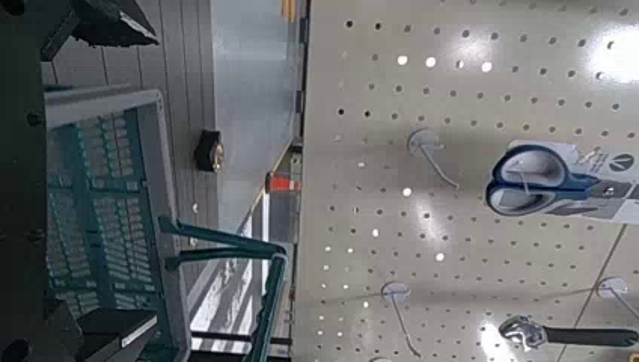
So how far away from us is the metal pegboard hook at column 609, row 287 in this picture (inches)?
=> 16.8 inches
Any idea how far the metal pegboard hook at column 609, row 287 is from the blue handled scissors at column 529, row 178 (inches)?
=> 11.0 inches
